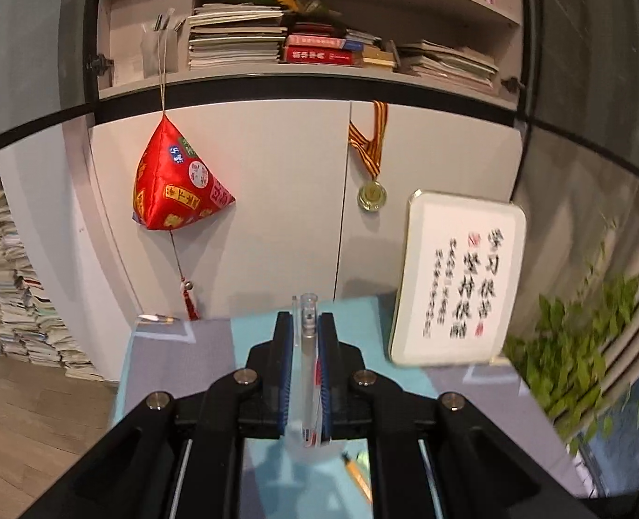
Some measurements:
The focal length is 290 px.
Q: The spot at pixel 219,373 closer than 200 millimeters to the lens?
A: No.
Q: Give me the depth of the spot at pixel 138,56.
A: 385 millimeters.
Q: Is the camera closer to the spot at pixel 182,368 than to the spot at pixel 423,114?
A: Yes.
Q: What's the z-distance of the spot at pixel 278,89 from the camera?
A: 456 millimeters.
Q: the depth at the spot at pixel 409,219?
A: 343 millimeters.
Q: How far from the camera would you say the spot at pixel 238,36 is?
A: 408 millimeters.
